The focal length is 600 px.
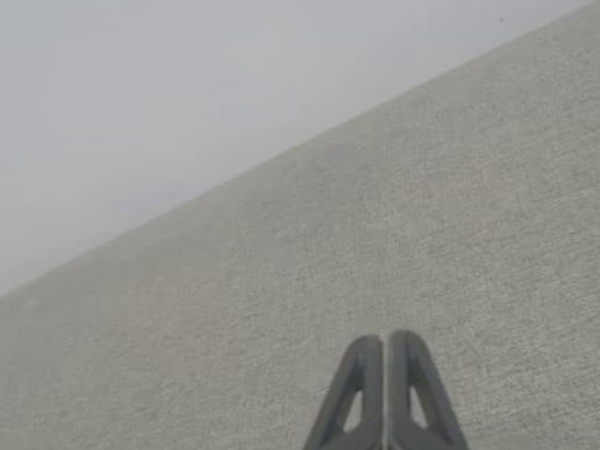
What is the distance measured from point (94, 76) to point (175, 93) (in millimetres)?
74

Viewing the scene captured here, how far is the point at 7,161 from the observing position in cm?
65.0

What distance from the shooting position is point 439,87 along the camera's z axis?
368 mm

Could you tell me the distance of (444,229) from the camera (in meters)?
0.256

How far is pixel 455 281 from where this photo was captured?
0.230 meters

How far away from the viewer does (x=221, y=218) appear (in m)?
0.394

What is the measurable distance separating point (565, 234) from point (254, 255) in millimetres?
169

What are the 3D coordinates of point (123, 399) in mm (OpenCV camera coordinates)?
(-84, 85, 300)

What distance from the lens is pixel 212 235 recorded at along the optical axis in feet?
1.243

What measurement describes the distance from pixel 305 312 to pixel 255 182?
15.9cm

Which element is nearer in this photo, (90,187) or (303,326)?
(303,326)

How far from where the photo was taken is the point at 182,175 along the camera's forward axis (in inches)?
25.71

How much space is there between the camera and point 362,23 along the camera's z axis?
22.12 inches

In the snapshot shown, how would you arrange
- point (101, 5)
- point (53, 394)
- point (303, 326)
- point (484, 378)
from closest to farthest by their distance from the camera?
point (484, 378) → point (303, 326) → point (53, 394) → point (101, 5)

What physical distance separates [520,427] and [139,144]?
533 millimetres

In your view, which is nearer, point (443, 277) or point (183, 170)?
point (443, 277)

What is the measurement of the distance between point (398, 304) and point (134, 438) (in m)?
0.134

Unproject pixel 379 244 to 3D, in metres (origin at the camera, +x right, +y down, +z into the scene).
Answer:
(0.037, 0.009, 0.275)

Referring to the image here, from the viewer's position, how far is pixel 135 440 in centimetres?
27.3

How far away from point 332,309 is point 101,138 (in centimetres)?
44.7

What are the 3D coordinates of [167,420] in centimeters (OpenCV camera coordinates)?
(-5.7, 8.6, 27.0)

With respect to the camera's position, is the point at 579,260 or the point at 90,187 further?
the point at 90,187

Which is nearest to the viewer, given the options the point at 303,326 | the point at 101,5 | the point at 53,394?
the point at 303,326
